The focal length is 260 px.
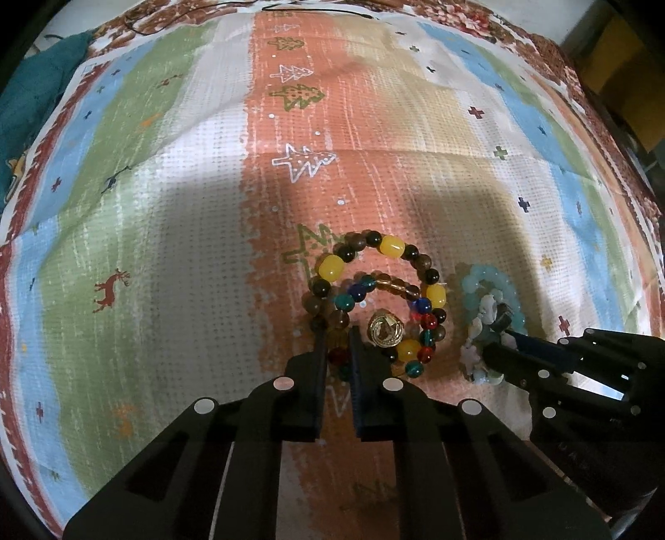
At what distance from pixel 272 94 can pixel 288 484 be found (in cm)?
26.1

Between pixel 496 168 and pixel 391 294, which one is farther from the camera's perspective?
pixel 496 168

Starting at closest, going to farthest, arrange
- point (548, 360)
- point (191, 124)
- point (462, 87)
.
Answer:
point (548, 360)
point (191, 124)
point (462, 87)

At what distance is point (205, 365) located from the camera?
115 millimetres

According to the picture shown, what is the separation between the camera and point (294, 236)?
0.14 meters

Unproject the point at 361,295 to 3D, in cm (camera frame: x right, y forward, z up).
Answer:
(1.3, 13.3, -1.1)

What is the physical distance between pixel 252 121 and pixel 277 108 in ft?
0.07

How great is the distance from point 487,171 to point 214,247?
0.23 m

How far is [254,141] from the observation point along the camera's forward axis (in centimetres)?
15.5

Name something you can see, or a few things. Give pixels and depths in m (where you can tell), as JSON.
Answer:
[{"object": "multicolour bead bracelet", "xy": [362, 291]}, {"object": "gold charm", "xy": [387, 329], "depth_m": 0.133}]

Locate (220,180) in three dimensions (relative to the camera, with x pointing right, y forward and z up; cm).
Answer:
(-7.6, 14.7, 6.1)

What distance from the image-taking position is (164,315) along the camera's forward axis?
11.8 cm

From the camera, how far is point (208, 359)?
116 millimetres

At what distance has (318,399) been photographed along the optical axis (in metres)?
0.07

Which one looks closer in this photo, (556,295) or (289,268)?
(289,268)

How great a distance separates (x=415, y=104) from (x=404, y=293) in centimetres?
18.2

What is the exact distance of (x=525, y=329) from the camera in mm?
145

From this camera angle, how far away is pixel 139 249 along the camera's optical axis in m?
0.12
